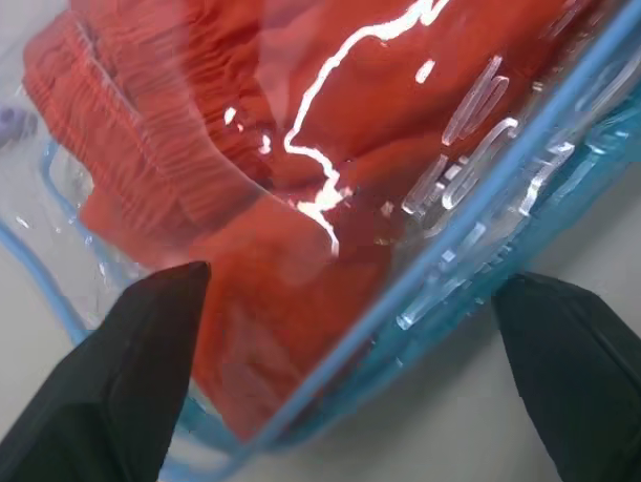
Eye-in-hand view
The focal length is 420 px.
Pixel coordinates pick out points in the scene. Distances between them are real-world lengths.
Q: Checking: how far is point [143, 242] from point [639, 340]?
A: About 12.3 centimetres
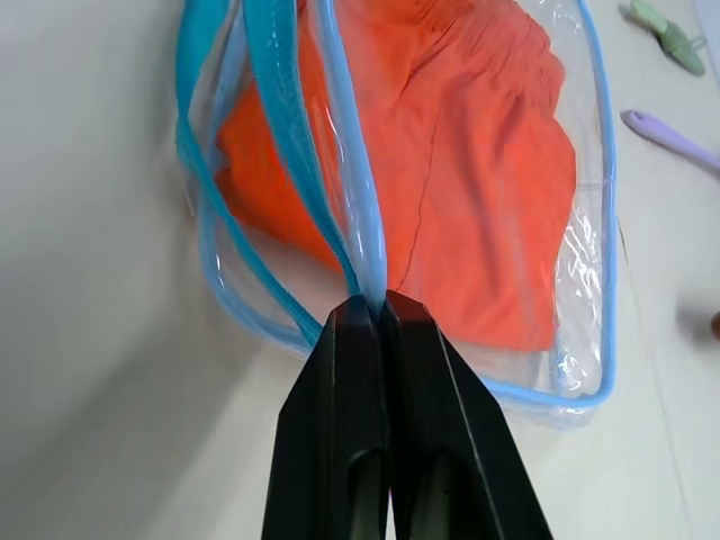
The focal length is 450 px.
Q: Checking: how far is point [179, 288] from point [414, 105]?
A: About 12.5 centimetres
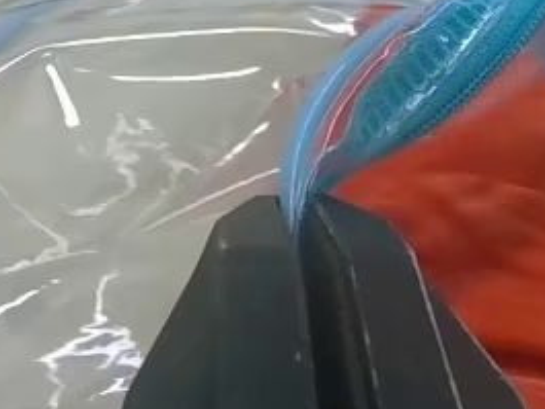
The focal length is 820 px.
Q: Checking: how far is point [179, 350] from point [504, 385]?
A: About 2.7 centimetres
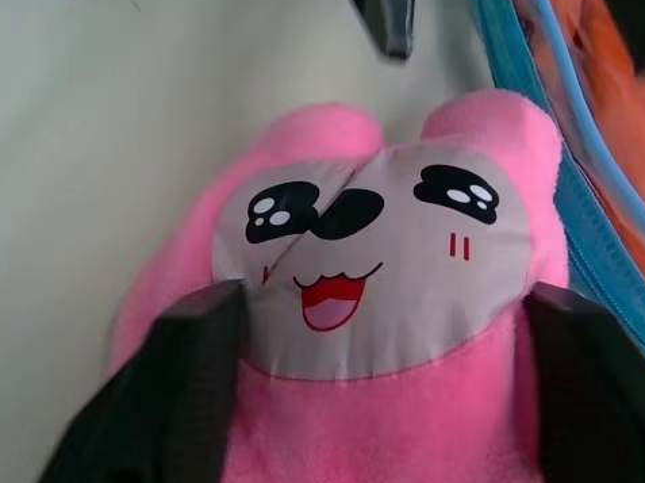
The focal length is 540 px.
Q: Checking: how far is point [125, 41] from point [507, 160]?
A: About 11.9 centimetres
